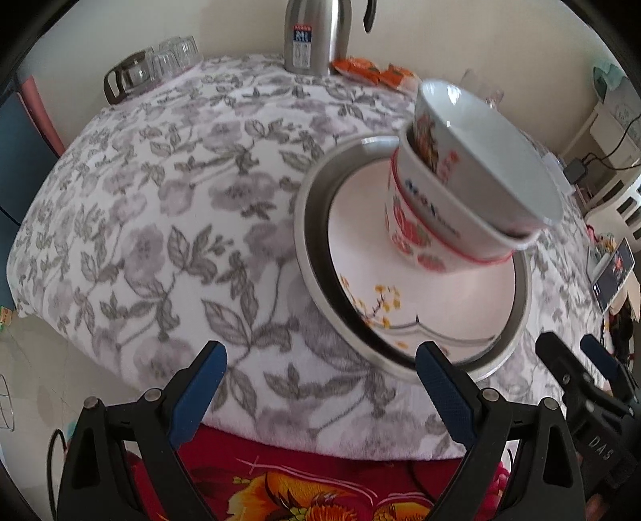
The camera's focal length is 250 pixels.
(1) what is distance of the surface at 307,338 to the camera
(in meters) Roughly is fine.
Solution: Around 0.20 meters
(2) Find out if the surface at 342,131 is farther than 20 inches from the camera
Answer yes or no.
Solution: No
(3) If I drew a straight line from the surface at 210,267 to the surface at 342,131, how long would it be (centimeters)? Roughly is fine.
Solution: Around 25 centimeters
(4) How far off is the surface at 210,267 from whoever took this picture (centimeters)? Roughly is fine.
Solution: Around 22 centimeters
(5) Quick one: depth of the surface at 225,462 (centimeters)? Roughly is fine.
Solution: Around 15 centimeters
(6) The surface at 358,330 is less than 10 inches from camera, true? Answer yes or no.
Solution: Yes
